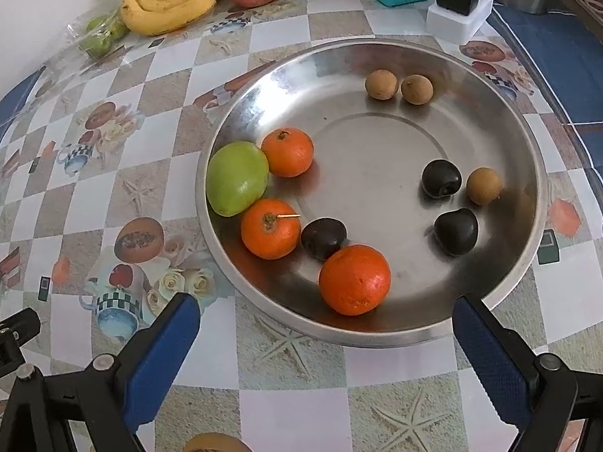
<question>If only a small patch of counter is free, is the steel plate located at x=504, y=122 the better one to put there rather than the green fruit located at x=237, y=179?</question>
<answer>No.</answer>
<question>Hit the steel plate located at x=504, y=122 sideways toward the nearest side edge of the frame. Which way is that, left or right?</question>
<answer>Right.</answer>
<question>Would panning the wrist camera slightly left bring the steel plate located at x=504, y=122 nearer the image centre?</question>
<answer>No.</answer>
